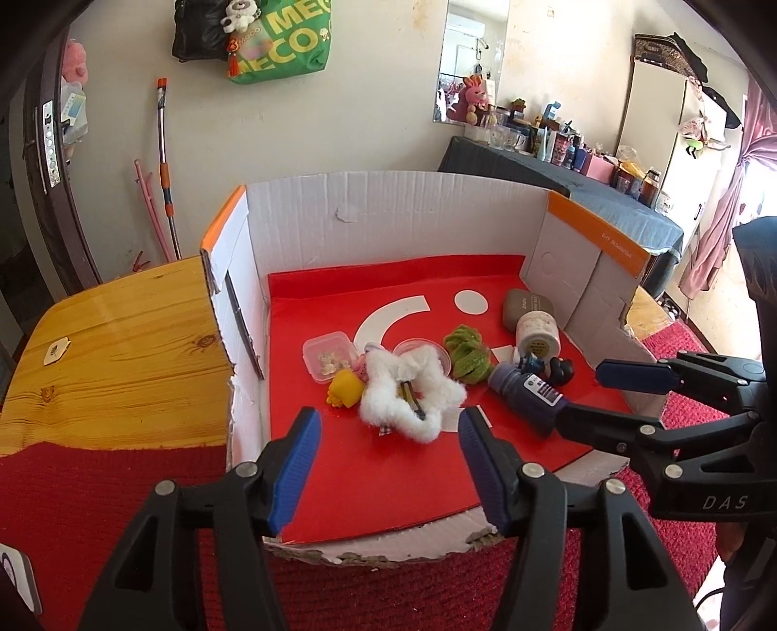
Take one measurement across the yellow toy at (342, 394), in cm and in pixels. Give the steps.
Actual size ≈ 2.4 cm
Edge pixels: (335, 407), (355, 374)
Apparent size = sqrt((355 - 335)^2 + (407 - 374)^2) = 39 px
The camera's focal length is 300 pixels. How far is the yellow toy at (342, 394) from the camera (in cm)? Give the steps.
Depth = focal length * actual size / apparent size = 300 * 2.4 / 39 = 18.5 cm
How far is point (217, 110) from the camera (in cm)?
70.5
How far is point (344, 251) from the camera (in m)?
0.243
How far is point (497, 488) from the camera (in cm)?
7.1
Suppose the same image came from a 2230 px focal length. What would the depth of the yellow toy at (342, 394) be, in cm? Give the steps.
Depth = focal length * actual size / apparent size = 2230 * 2.4 / 39 = 137.2 cm
